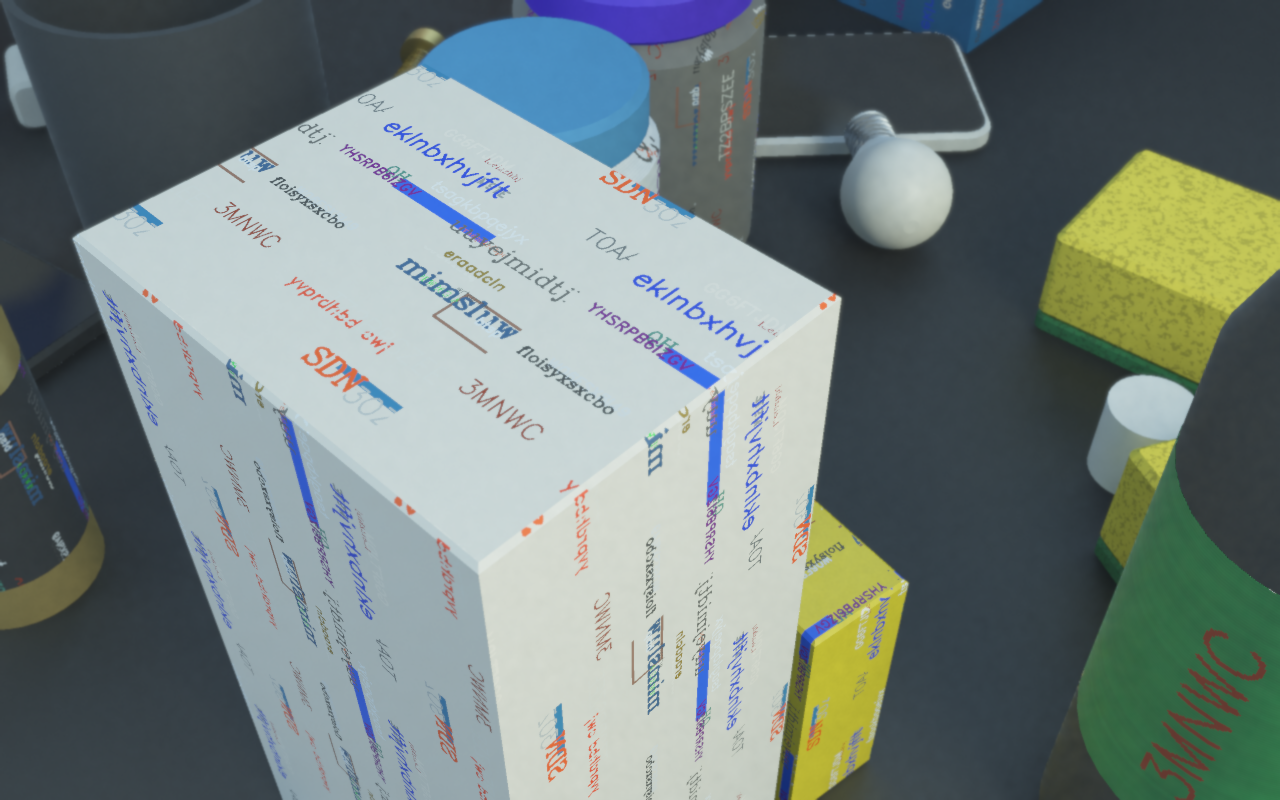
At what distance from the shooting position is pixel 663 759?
0.732 feet

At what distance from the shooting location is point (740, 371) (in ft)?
0.574

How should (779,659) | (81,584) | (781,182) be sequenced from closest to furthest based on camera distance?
(779,659) → (81,584) → (781,182)

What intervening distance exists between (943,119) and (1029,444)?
6.24 inches

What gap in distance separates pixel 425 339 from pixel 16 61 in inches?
16.07

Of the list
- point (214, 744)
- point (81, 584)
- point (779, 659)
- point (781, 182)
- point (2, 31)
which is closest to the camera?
point (779, 659)

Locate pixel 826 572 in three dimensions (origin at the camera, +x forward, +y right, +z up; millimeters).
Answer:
(274, 38, -35)

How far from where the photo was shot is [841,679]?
28.0 centimetres

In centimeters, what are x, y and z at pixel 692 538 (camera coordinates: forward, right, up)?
(18.9, 0.7, -1.9)

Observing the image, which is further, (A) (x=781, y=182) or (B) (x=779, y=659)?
(A) (x=781, y=182)

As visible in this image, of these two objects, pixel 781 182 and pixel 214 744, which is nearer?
pixel 214 744

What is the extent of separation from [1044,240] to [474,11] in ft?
0.861

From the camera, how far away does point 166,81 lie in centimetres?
39.8

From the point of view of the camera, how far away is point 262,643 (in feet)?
0.798

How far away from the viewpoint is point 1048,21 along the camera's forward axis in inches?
22.38

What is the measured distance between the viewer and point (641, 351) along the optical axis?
177mm

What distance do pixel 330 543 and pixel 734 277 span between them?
66 mm

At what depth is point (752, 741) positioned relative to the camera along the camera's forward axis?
253 mm

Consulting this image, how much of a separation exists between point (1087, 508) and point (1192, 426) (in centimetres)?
15.7

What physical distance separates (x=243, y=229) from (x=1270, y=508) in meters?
0.160

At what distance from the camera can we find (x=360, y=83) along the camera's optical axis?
0.535m

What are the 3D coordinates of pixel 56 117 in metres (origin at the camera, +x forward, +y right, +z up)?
(0.417, -0.180, 0.087)
